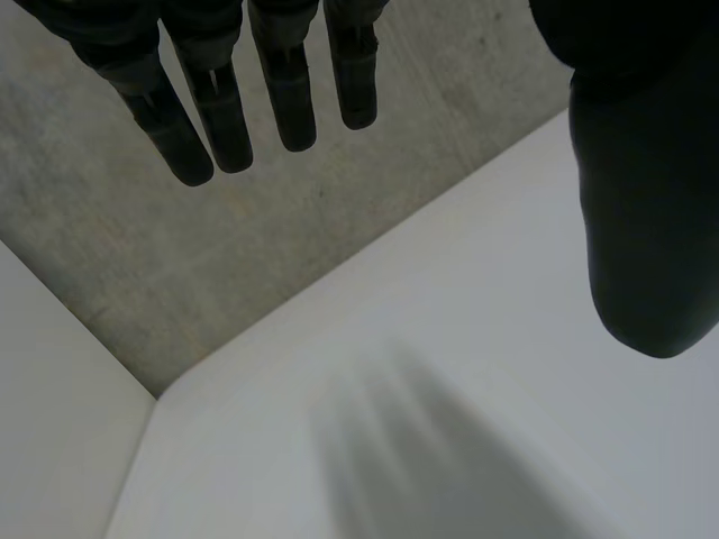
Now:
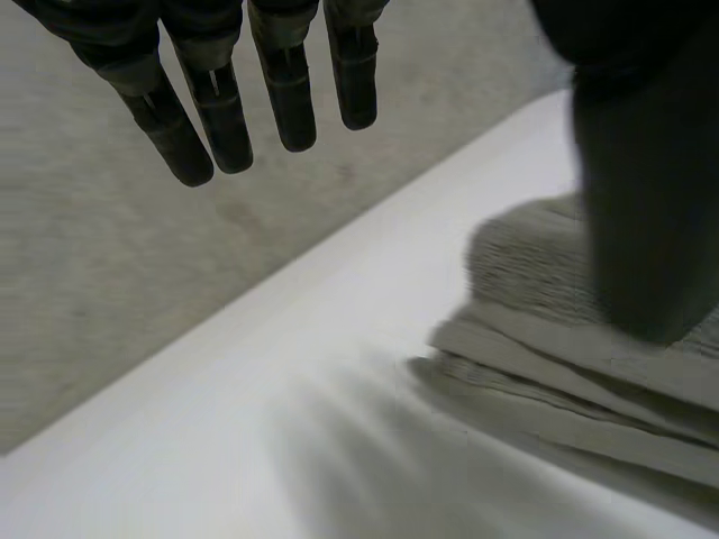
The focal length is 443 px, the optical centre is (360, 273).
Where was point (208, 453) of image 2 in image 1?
[522, 284]
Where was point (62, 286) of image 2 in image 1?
[308, 167]
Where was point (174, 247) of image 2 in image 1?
[401, 132]
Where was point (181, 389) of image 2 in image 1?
[441, 251]
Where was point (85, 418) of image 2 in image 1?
[336, 284]
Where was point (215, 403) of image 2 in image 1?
[498, 253]
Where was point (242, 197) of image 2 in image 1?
[463, 80]
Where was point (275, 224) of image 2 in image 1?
[493, 109]
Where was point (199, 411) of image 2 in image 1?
[482, 260]
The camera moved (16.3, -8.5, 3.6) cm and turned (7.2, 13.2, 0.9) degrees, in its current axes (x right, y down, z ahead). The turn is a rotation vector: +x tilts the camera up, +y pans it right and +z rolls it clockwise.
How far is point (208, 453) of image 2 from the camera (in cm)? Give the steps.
In image 1: (522, 284)
Lens distortion: small
Corrected for the turn = (522, 284) rotated by (-7.2, -13.2, -0.9) degrees = (415, 337)
Disparity in x = 415 − 208 = 207 px
Pixels from centre = 415 − 360 = 55 px
Depth = (focal length × move right − pixels from centre × move ahead) ÷ disparity = (443 × 16.3 − 55 × 3.6) ÷ 207 = (7220.9 − 198) ÷ 207 = 7022.9 ÷ 207 = 33.9 cm
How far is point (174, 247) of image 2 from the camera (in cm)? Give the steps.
In image 1: (401, 132)
Lens distortion: small
Corrected for the turn = (401, 132) rotated by (-7.2, -13.2, -0.9) degrees = (297, 191)
Disparity in x = 297 − 174 = 123 px
Pixels from centre = 297 − 360 = -63 px
Depth = (focal length × move right − pixels from centre × move ahead) ÷ disparity = (443 × 16.3 − (-63) × 3.6) ÷ 123 = (7220.9 − (-226.8)) ÷ 123 = 7447.7 ÷ 123 = 60.6 cm
